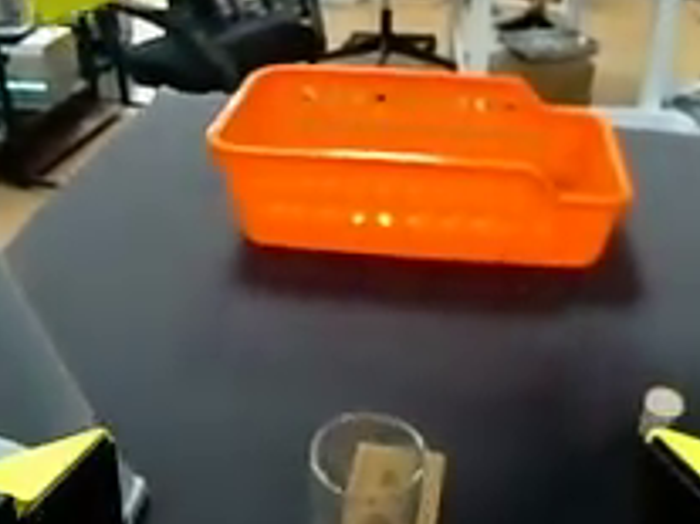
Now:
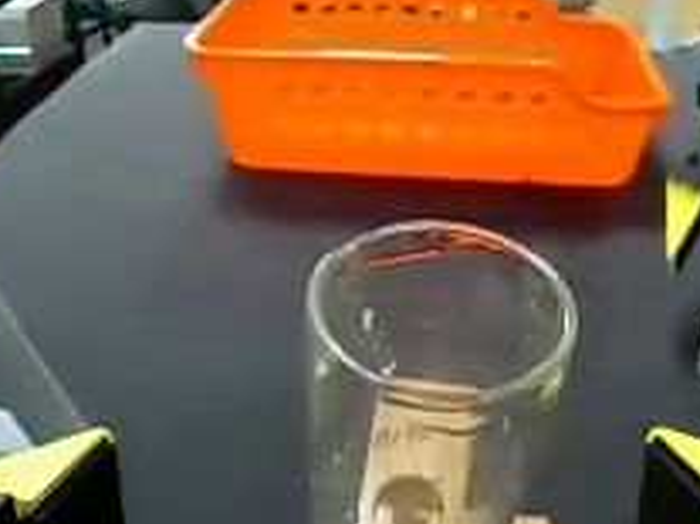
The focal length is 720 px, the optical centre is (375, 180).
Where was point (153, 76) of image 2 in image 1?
[174, 151]
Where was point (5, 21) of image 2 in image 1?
[21, 58]
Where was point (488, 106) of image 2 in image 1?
[470, 199]
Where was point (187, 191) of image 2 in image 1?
[207, 263]
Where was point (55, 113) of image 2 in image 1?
[88, 183]
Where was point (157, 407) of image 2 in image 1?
[184, 453]
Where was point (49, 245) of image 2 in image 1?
[86, 308]
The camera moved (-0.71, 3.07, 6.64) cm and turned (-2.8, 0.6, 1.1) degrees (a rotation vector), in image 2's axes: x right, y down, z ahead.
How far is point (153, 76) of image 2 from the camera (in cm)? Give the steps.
Same point in image 1: (174, 151)
Lens distortion: too large to triangulate
Depth ≈ 59.2 cm
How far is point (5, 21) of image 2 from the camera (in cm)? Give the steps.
Same point in image 1: (21, 58)
Lens distortion: too large to triangulate
Depth ≈ 227.1 cm
